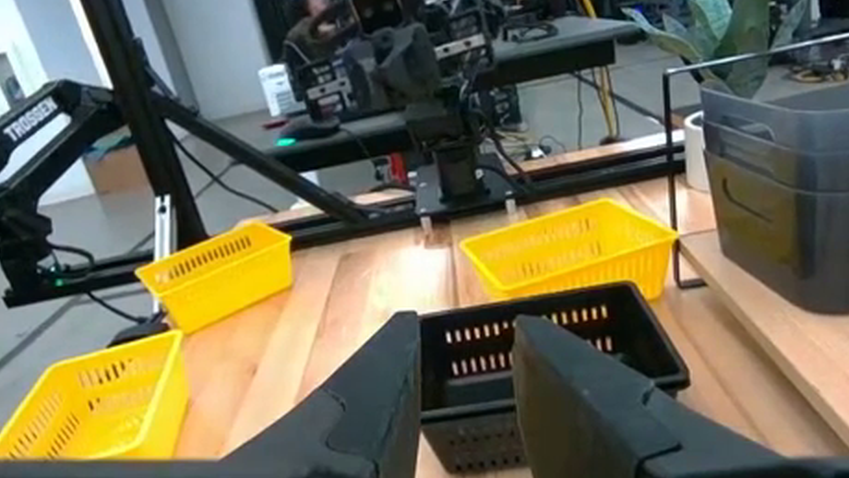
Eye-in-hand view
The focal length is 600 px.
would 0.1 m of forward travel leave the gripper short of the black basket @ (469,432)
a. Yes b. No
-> a. Yes
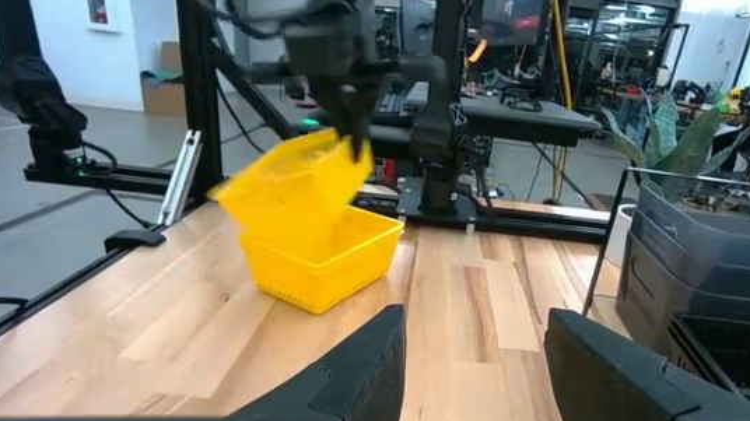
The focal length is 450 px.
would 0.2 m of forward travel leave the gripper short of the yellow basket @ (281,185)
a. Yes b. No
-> a. Yes
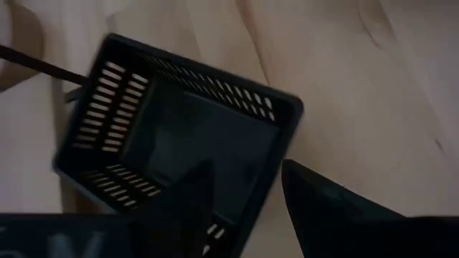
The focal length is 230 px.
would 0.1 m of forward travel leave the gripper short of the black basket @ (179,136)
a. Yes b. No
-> b. No
